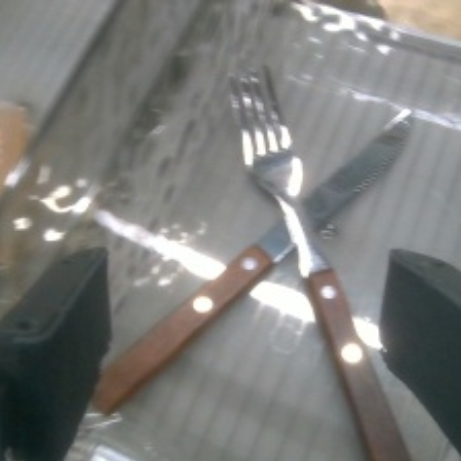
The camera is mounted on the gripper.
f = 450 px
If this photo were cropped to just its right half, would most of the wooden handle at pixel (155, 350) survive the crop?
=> No.
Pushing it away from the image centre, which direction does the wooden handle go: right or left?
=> Left.
